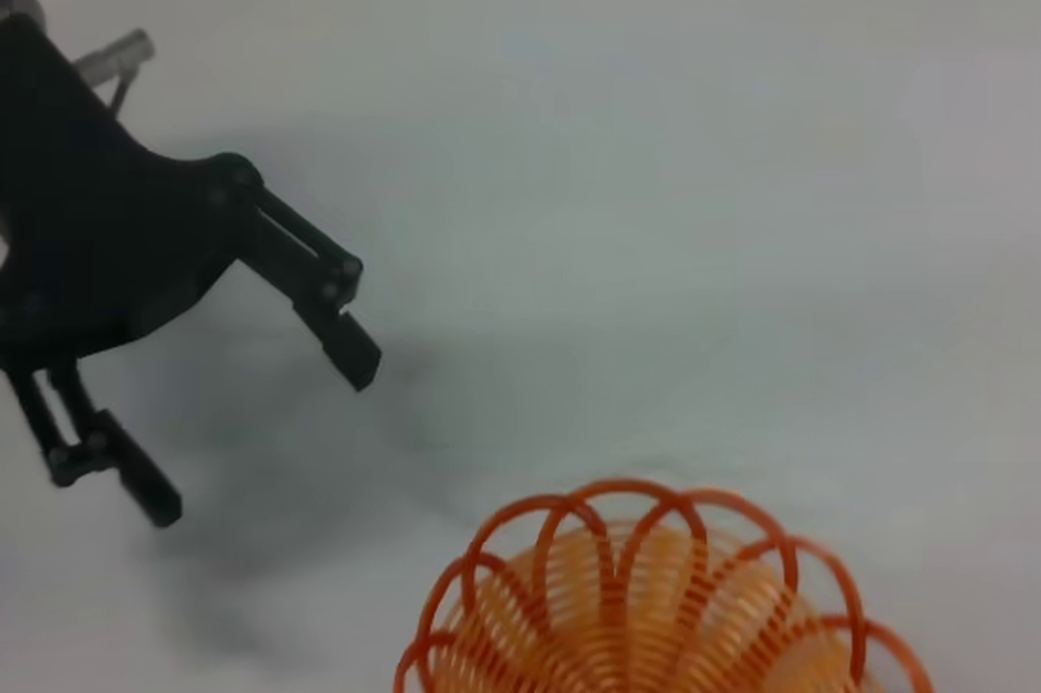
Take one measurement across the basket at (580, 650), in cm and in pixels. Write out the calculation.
Actual size ≈ 12.1 cm
Edge pixels: (401, 661), (919, 661)
Apparent size = 919 − 401 = 518 px
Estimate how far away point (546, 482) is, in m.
0.360
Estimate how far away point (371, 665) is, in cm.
32.0
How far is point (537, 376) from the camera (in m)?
0.389
